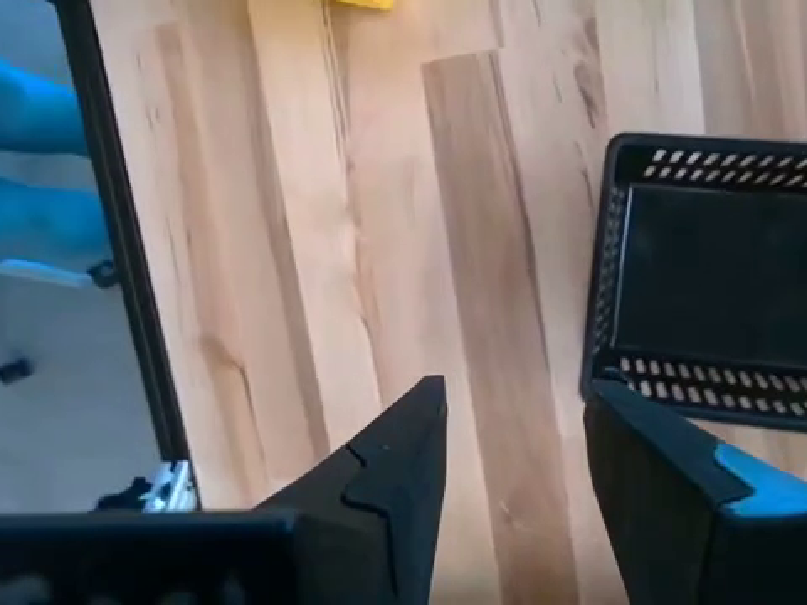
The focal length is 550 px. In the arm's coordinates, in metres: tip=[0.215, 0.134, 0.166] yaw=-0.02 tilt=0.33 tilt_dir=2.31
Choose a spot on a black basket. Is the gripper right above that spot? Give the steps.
Black basket: pixel (791, 296)
Spot straight below the gripper: (565, 299)
Error right in the picture ≈ 0.106 m
Error up in the picture ≈ 0.003 m
Picture right, in the arm's axes = (cos(yaw), sin(yaw)) = (cos(-0.02), sin(-0.02)) = (1.000, -0.020)
Picture up, in the arm's axes = (-sin(yaw), cos(yaw)) = (0.020, 1.000)
Move = error right × picture right + error up × picture up = 0.106 × (1.000, -0.020) + 0.003 × (0.020, 1.000) = (0.106, 0.001) m
Goal = tip + move = (0.215, 0.134) + (0.106, 0.001) = (0.321, 0.135) m
Length of the move = √(0.106² + 0.001²) = 0.106 m
Lined up (within 0.02 m)? 0.106 ≥ 0.02, so no
